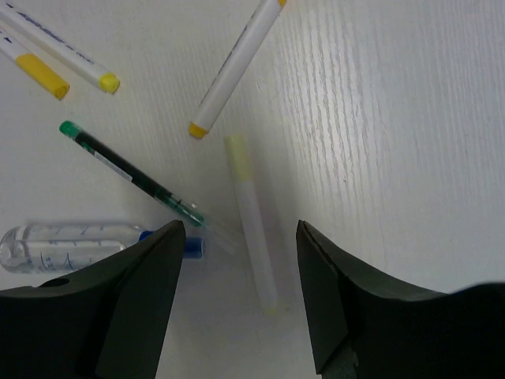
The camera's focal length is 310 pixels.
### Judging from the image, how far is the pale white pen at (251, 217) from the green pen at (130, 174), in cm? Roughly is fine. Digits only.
8

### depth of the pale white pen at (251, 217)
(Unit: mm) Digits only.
206

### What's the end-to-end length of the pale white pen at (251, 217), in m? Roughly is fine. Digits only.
0.12

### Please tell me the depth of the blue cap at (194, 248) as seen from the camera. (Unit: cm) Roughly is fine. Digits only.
19

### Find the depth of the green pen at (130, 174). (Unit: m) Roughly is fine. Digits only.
0.20

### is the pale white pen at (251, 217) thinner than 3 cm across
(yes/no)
yes

